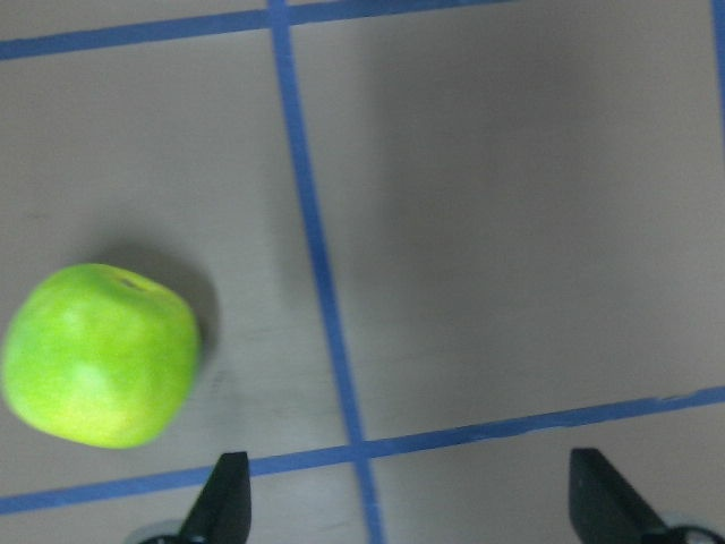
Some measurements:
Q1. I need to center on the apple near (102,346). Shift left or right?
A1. Left

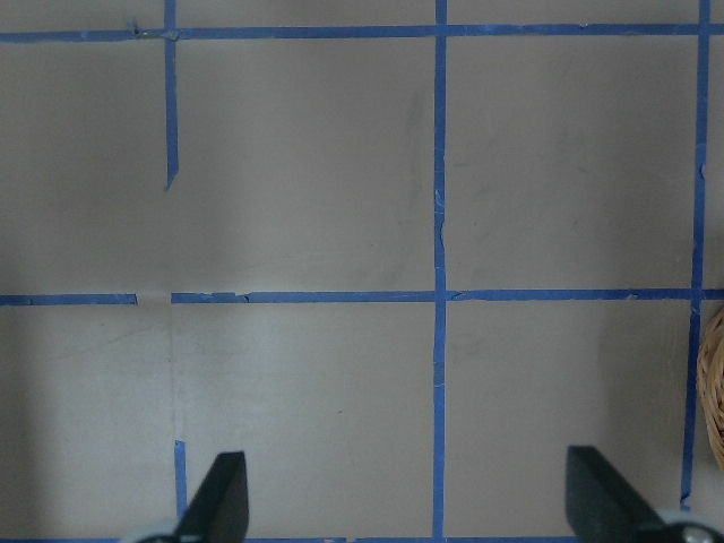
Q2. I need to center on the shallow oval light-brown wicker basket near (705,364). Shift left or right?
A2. Right

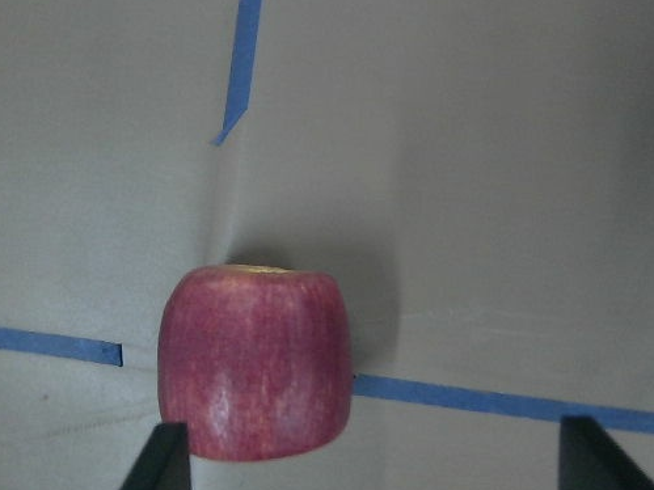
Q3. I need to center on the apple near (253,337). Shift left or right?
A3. Left

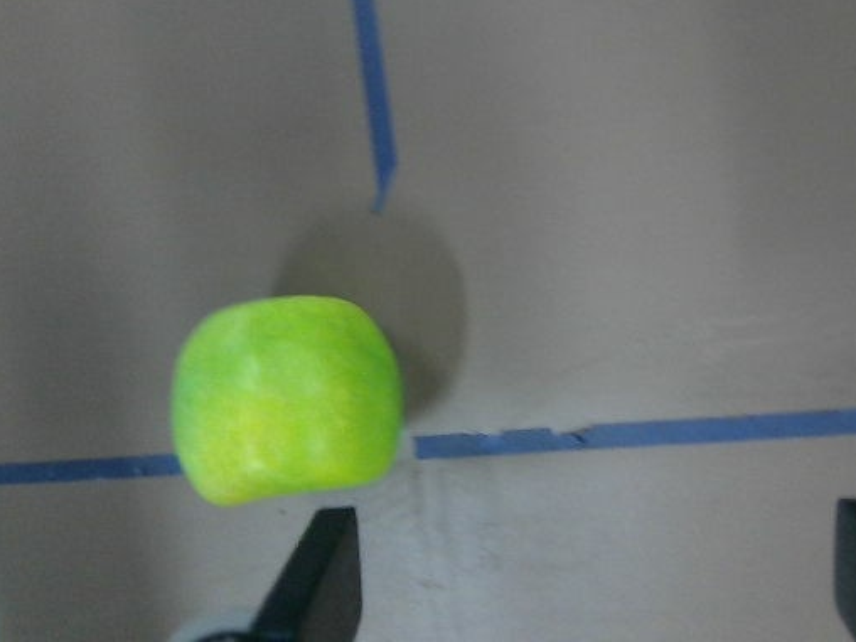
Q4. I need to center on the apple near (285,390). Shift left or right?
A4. Left

